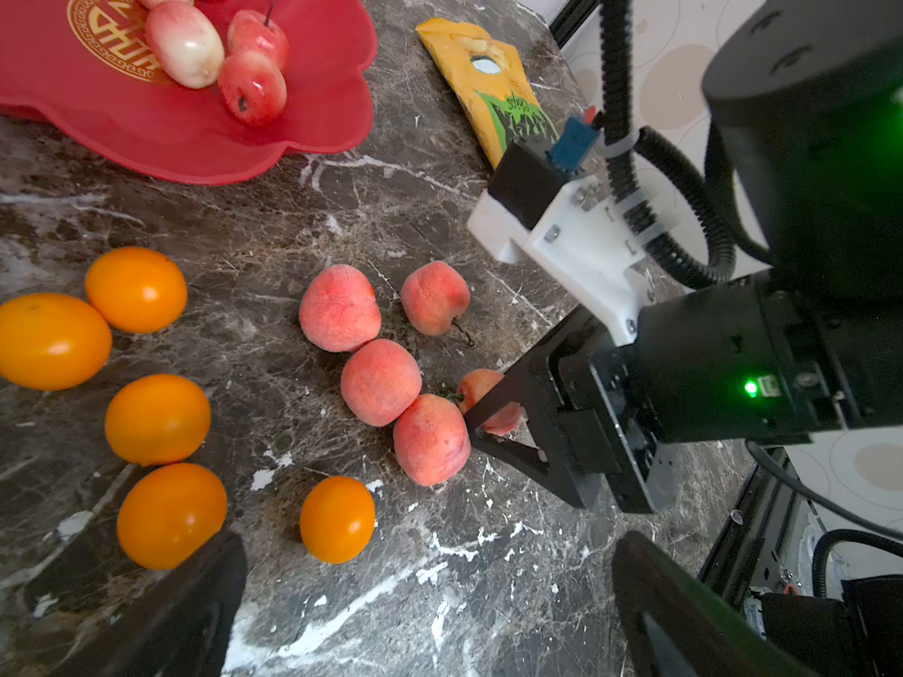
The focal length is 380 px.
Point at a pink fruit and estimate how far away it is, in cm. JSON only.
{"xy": [430, 426], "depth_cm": 18.8}
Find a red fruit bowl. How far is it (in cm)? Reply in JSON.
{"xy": [57, 60], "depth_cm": 18.5}
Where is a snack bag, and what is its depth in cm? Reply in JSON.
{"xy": [479, 64], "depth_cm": 39.0}
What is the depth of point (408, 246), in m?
0.277
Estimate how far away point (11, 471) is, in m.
0.132
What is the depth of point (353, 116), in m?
0.224
